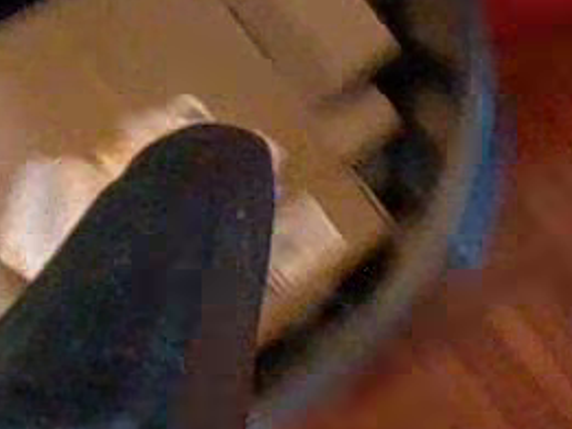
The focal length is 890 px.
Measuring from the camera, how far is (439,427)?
558mm

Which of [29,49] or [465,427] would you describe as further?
[465,427]

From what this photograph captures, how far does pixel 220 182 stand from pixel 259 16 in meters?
0.333

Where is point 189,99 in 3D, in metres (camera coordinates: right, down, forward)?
(-0.044, -0.053, 0.426)

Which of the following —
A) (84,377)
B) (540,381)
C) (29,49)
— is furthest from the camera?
(540,381)

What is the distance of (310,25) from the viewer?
15.35 inches

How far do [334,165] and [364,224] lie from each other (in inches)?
1.19

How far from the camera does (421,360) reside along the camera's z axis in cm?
56.5

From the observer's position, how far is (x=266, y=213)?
0.307ft

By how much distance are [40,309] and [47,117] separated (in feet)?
1.263

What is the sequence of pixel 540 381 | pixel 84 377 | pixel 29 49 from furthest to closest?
pixel 540 381, pixel 29 49, pixel 84 377

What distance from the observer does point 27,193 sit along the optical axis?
1.395ft

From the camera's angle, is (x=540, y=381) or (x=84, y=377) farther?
(x=540, y=381)

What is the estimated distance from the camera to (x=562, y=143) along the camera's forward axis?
56.4 centimetres

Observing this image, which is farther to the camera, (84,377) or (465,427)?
(465,427)

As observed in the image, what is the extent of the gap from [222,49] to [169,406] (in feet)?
1.207

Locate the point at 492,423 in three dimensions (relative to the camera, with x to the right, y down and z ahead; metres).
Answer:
(0.132, 0.137, 0.556)

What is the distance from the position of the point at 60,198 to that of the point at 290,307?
115 mm

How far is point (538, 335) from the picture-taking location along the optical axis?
55.9 centimetres

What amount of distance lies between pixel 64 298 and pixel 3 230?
0.371 meters

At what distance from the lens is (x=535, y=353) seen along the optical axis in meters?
0.559

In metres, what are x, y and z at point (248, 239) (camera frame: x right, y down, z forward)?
(-0.003, 0.002, 0.083)

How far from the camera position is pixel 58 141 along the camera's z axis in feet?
1.427
